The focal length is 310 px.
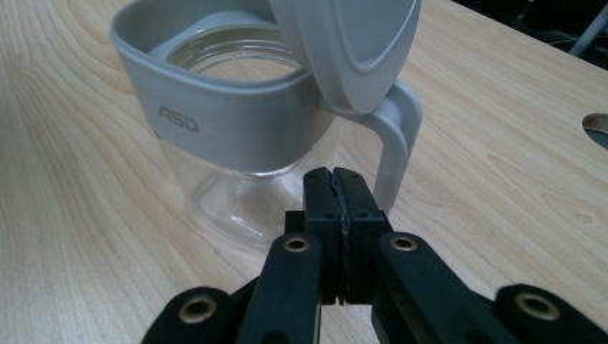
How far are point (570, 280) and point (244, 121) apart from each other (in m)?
0.185

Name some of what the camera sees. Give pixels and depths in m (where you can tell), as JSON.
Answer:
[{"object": "handle", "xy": [393, 135], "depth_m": 0.121}, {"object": "glass jug", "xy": [237, 129]}]

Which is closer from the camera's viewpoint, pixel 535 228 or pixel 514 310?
pixel 514 310

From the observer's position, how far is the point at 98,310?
14.4 centimetres

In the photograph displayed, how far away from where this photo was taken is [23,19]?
299 mm

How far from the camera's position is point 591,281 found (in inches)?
6.35

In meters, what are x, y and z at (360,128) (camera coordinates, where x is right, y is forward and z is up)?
(0.041, 0.224, 0.031)

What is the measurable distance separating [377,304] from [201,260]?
114mm

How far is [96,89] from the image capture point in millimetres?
240

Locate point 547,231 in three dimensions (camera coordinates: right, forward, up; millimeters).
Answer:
(141, 178, -35)

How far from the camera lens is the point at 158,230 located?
0.170m

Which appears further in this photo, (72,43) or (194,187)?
(72,43)

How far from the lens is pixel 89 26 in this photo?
297 millimetres

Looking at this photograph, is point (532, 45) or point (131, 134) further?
point (532, 45)

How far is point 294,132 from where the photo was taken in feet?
0.345

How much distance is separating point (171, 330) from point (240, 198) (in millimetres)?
137

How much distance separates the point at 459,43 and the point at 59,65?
1.185ft

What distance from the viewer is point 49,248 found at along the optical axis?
0.161m
